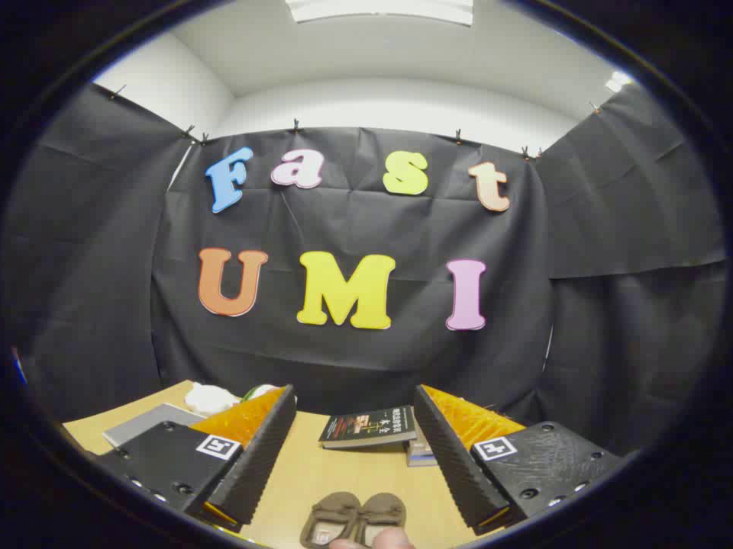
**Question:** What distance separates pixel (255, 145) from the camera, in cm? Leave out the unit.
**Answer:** 102.6

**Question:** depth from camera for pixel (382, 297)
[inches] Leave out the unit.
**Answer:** 35.1

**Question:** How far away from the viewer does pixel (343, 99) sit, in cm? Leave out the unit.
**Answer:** 109.8

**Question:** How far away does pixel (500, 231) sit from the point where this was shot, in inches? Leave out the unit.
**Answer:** 35.9

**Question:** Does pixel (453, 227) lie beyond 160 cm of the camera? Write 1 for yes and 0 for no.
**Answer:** 0

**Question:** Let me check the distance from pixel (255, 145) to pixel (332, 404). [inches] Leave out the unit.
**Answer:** 57.1

